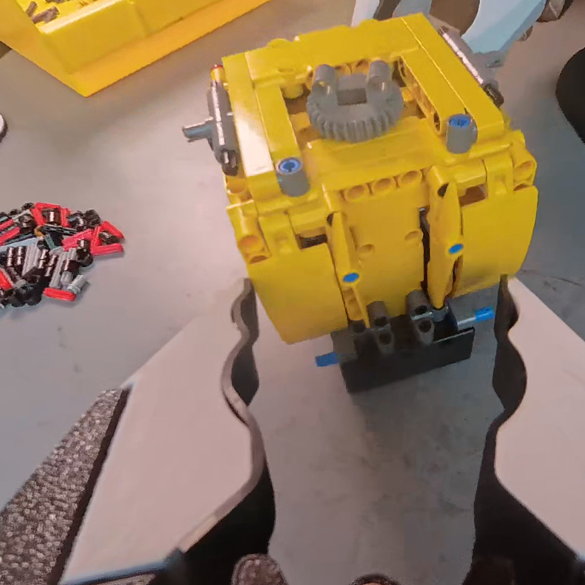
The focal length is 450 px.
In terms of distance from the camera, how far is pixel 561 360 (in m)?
0.086

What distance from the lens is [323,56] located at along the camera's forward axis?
15.2 cm

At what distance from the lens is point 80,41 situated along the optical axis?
0.349m

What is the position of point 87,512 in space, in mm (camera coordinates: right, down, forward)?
(-29, 33, 72)

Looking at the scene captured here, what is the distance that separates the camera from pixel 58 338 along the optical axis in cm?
25.1

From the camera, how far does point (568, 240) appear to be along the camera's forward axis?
0.213m

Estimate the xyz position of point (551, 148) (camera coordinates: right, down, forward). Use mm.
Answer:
(159, -88, 255)

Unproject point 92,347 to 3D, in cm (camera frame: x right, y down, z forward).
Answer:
(-9.2, 2.8, 24.3)

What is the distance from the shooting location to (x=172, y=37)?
39.4cm

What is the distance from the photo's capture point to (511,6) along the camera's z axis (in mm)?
176

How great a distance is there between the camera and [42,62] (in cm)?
39.9

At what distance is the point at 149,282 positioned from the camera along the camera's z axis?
261 mm

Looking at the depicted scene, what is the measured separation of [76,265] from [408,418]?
198 millimetres

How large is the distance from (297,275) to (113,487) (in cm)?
7.6
